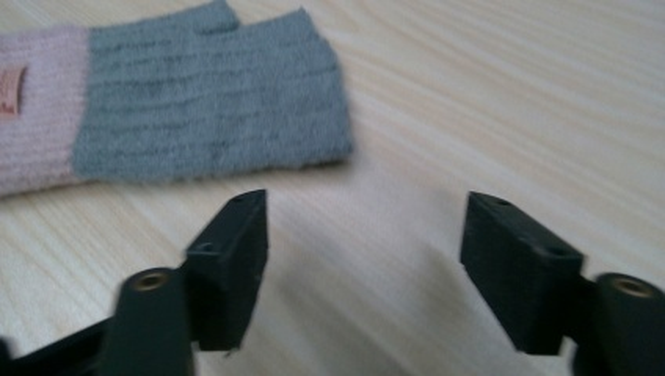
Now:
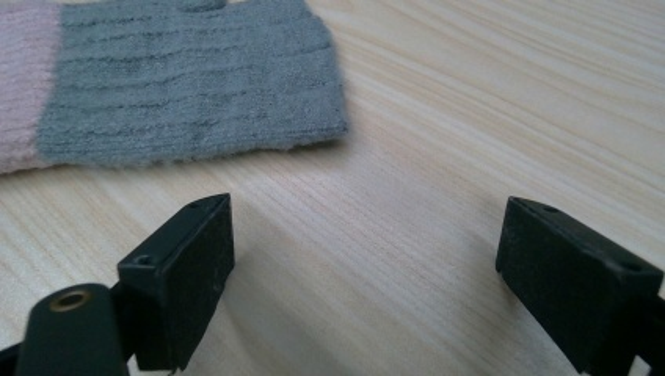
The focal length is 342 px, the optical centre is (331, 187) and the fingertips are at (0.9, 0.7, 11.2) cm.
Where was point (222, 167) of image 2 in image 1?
[238, 183]
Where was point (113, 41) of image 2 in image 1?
[137, 65]
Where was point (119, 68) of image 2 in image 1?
[144, 91]
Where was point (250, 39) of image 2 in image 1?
[262, 62]
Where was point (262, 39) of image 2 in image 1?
[273, 62]
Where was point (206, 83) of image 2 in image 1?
[222, 105]
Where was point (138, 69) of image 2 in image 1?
[160, 92]
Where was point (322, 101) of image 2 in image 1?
[329, 122]
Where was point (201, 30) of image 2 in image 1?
[217, 53]
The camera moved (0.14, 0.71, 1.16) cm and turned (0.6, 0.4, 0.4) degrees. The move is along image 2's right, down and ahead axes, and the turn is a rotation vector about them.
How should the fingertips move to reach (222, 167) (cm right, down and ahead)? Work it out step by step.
In image 1: (238, 183)
Lens distortion: small
With the camera's turn undone = (238, 183) rotated by (-0.6, -0.4, -0.4) degrees = (235, 187)
Disparity in y = 187 - 167 = 20 px
Pixels from centre = 187 - 187 = 0 px
Depth = (focal length × move down - pixels from centre × move ahead) / disparity = (342 × 0.71 - 0 × 1.16) / 20 = (242.82 - 0) / 20 = 242.82 / 20 = 12.1 cm
Right of the camera = (x - centre x) × depth / focal length = (222 - 331) × 12.1 / 342 = -3.9 cm
Down from the camera = (y - centre y) × depth / focal length = (167 - 187) × 12.1 / 342 = -0.7 cm
From the fingertips = (right, down, depth) - fingertips = (-3.9, -0.7, 12.1) - (0.9, 0.7, 11.2) = (-4.8, -1.4, 0.9) cm
Between the fingers? maybe
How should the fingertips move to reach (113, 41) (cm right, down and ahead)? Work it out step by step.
In image 1: (137, 65)
Lens distortion: small
With the camera's turn undone = (137, 65) rotated by (-0.6, -0.4, -0.4) degrees = (134, 70)
Disparity in y = 70 - 41 = 29 px
Pixels from centre = 70 - 187 = -117 px
Depth = (focal length × move down - pixels from centre × move ahead) / disparity = (342 × 0.71 - (-117) × 1.16) / 29 = (242.82 - (-135.72)) / 29 = 378.54 / 29 = 13.1 cm
Right of the camera = (x - centre x) × depth / focal length = (113 - 331) × 13.1 / 342 = -8.4 cm
Down from the camera = (y - centre y) × depth / focal length = (41 - 187) × 13.1 / 342 = -5.6 cm
From the fingertips = (right, down, depth) - fingertips = (-8.4, -5.6, 13.1) - (0.9, 0.7, 11.2) = (-9.3, -6.3, 1.9) cm
Between the fingers? no
